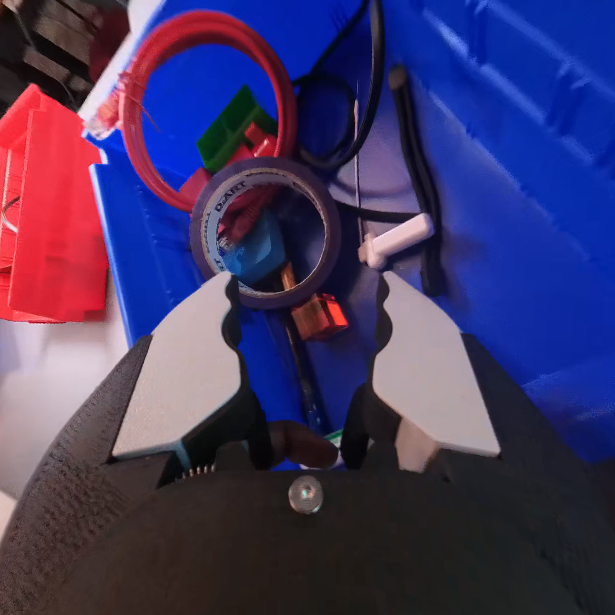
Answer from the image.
The 3D distance between the tabletop at (x=50, y=379) and the bin at (x=524, y=211) comes to 0.69 metres.
Between the spot at (x=200, y=26) and the spot at (x=47, y=298), the distance is 0.36 metres.
The distance from the spot at (x=184, y=42) to the spot at (x=3, y=168) is 0.51 metres.
Of the tabletop at (x=50, y=379) and the bin at (x=524, y=211), the more distant from the viewpoint is the tabletop.
The depth gap between the spot at (x=454, y=405) and the farther spot at (x=3, y=168) is 0.39 metres.
Looking through the camera, the spot at (x=47, y=298) is about 0.36 metres away.
